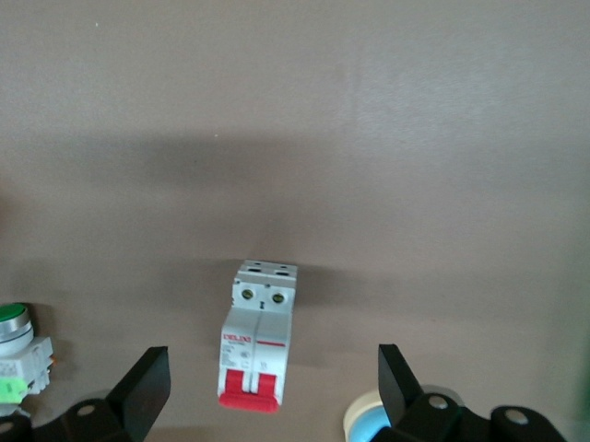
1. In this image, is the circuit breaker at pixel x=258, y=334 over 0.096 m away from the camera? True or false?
true
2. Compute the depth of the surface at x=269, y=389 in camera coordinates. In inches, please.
7.6
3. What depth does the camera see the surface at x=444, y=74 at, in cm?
21.3
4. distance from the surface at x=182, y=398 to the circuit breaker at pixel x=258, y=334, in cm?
13.6
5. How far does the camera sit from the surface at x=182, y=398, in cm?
27.8
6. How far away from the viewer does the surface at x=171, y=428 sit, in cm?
28.5
